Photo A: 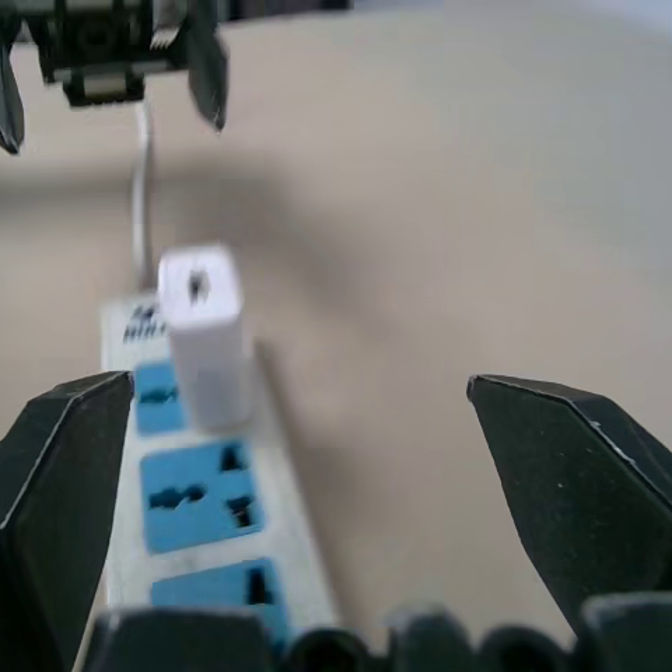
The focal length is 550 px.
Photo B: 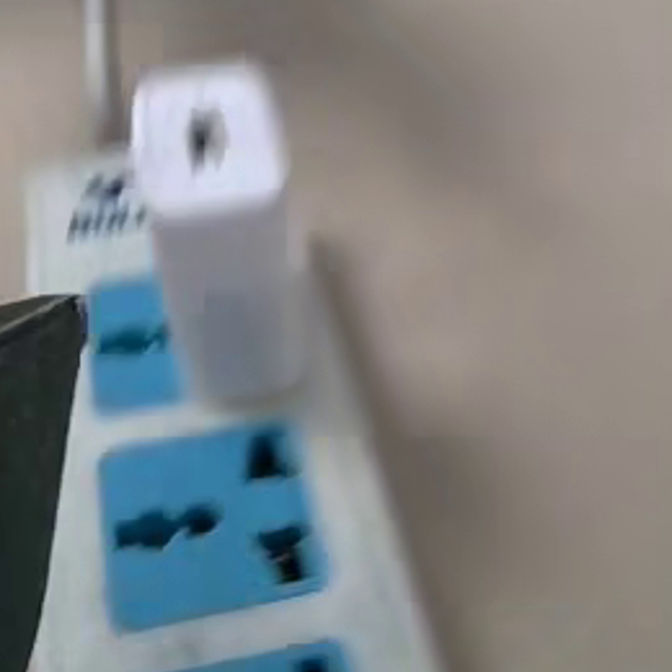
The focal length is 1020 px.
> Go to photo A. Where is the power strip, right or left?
left
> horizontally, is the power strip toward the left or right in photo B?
left
